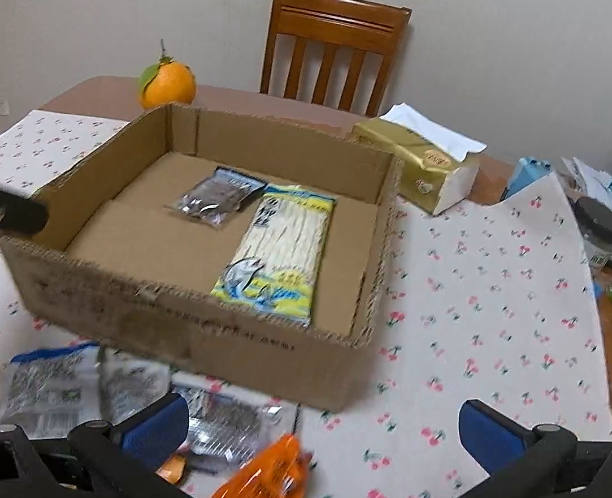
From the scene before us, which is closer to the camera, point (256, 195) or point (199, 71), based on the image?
point (256, 195)

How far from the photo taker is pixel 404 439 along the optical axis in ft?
0.81

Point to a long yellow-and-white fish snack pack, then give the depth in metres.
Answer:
[283, 254], 0.316 metres

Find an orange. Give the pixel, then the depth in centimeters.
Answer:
[168, 83], 50.7 centimeters

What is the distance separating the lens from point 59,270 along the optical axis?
0.23m

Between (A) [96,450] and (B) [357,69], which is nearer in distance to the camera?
(A) [96,450]

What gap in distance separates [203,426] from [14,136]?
1.677 ft

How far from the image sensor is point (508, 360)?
313 millimetres

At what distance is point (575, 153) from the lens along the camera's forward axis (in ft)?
3.80

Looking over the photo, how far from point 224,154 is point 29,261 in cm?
25.1

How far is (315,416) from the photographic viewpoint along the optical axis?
255 millimetres

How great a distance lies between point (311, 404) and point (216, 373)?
0.210ft

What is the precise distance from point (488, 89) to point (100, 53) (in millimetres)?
1322

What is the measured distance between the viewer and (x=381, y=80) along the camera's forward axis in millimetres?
1122

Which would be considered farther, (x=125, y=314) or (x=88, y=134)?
(x=88, y=134)

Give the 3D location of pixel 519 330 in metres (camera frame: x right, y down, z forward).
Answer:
(0.193, 0.069, 0.342)

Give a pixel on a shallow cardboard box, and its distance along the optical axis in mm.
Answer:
[204,334], 229 mm

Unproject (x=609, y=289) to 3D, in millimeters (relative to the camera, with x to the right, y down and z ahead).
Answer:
(363, 37, 408)

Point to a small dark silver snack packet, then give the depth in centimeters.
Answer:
[218,196], 36.5 centimeters

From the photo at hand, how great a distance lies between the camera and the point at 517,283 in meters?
0.39

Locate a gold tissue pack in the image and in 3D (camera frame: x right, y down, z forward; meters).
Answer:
(419, 164), at (0.119, -0.092, 0.431)

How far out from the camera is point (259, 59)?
123.1 cm
